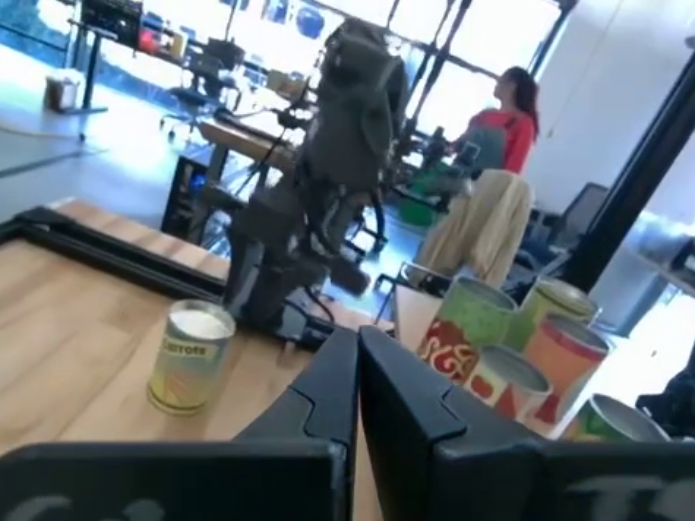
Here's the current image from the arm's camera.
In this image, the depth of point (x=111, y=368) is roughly 0.49 m.
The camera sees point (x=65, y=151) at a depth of 3.20 m.
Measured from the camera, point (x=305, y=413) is 0.07 m away.
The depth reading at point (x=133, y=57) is 4.33 m.
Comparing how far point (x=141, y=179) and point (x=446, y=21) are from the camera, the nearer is point (x=141, y=179).
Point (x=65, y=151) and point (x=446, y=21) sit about 3.07 m from each other.
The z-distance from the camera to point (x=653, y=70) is 3.77 m.
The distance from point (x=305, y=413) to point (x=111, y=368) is 0.50 m.
